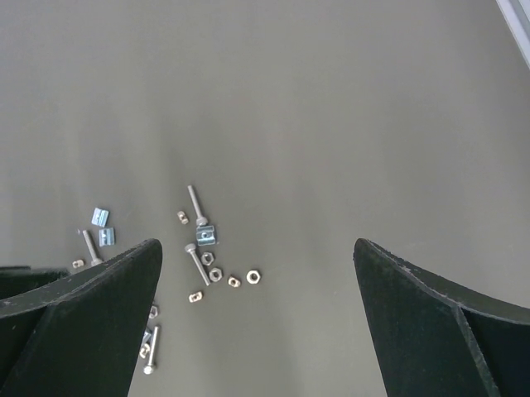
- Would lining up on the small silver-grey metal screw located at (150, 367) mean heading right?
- no
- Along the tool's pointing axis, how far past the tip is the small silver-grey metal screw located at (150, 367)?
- 0.6 centimetres
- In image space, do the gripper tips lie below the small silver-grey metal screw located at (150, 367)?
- no
